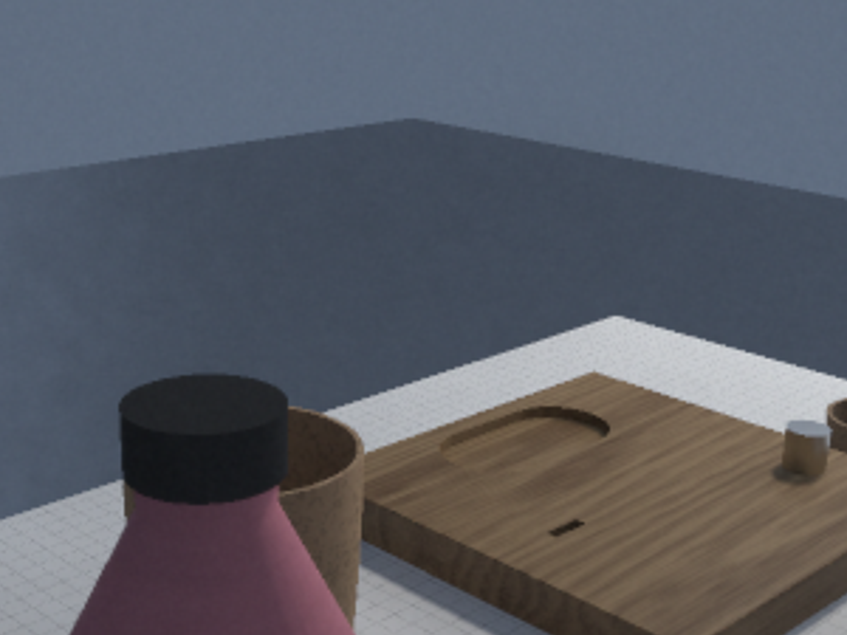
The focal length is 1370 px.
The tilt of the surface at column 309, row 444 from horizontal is 89°.
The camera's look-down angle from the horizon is 18°.
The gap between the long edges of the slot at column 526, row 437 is 0.054 m.
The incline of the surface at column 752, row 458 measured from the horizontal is 0°.
